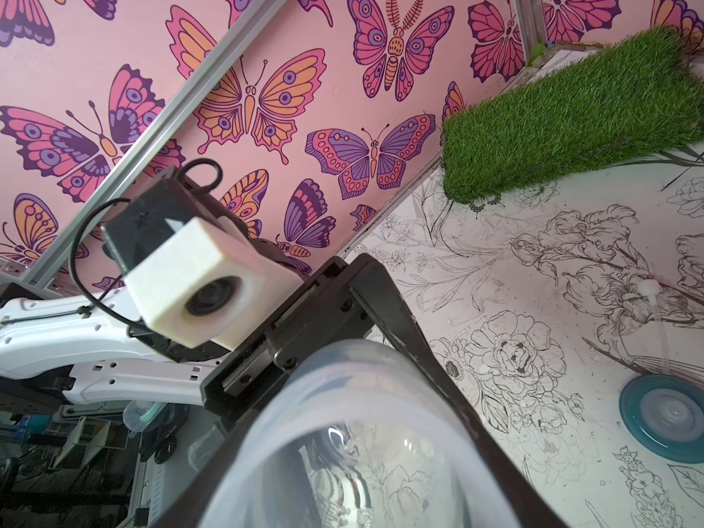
- the depth at the surface at (36, 110)?
- 0.437 m.
- I'd like the distance from the camera to the surface at (670, 203).
- 0.349 m.
- The surface at (658, 392) — depth?
- 0.268 m.
- Any idea how far the surface at (486, 130) is from the surface at (624, 127)?
- 0.198 m.
- Which is the more faraway one, the surface at (624, 127) or the surface at (486, 130)?
- The surface at (486, 130).
- So how far is the surface at (36, 110) from the surface at (42, 257)?
- 0.229 m.
- The surface at (346, 96) is how far from the camera?
- 0.568 m.
- From the camera, how far is the surface at (42, 257)?
- 0.523 m.
